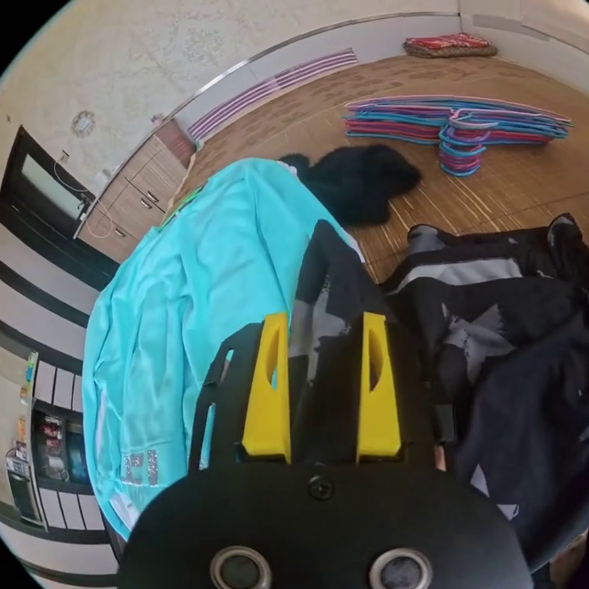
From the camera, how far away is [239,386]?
80mm

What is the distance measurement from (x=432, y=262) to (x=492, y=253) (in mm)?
77

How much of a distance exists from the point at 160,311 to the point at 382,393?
0.39 meters

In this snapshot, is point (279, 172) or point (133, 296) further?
point (133, 296)

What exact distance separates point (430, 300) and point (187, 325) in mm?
265

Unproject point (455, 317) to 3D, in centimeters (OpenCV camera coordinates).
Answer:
(14.9, 1.9, 17.3)

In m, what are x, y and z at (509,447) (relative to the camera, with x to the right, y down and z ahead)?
(0.160, 0.116, 0.091)

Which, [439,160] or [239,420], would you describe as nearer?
[239,420]

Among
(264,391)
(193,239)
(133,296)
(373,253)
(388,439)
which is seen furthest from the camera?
(133,296)

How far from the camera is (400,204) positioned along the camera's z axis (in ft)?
0.98

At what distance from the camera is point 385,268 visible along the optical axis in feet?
0.85

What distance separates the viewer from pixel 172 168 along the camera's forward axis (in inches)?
50.23

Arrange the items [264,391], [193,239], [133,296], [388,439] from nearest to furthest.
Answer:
[388,439] → [264,391] → [193,239] → [133,296]

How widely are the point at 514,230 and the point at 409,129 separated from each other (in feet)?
0.98

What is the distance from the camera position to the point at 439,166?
30.2 centimetres

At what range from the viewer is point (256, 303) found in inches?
8.85

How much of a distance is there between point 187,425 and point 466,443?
26.4cm

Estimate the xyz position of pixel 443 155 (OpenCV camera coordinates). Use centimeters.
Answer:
(22.0, -22.5, 26.5)

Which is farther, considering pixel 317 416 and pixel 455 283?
pixel 455 283

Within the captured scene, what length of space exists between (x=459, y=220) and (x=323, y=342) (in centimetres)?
25.9

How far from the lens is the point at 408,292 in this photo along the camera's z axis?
0.19 metres

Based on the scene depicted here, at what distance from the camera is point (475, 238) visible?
204 millimetres

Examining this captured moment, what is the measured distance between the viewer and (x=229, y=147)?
0.98 m
